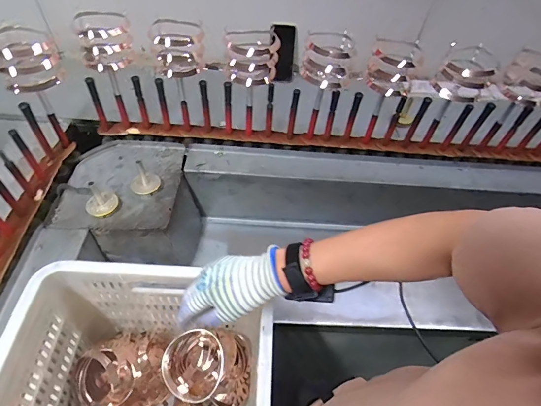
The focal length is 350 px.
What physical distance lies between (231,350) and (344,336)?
0.31m

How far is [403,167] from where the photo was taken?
2.755 feet

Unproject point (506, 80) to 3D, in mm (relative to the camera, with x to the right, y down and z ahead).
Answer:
(495, -258, 732)

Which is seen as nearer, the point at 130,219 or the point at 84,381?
the point at 84,381

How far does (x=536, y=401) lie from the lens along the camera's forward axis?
176 millimetres

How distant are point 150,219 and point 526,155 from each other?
2.855 feet

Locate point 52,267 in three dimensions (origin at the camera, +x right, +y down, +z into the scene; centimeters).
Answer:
(-32.0, 9.5, 51.2)

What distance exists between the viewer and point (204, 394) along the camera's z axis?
60.6 centimetres

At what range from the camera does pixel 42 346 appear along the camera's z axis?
1.700ft

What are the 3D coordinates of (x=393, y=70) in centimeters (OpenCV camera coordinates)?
(24.4, -26.3, 69.1)

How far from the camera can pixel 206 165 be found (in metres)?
0.83

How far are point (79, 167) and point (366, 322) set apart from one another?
0.74 m

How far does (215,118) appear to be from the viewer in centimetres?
114.2

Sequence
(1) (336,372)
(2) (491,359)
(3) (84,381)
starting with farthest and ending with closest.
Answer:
(1) (336,372) > (3) (84,381) > (2) (491,359)

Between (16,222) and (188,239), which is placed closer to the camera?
(16,222)

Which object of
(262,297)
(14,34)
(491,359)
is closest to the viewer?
(491,359)

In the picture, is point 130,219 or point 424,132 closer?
point 130,219

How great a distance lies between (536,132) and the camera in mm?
772

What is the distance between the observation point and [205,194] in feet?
2.87

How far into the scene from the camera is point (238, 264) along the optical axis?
45.9 centimetres

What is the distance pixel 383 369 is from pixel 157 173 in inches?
29.54

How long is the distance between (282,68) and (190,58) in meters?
0.40

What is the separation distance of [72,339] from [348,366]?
689mm
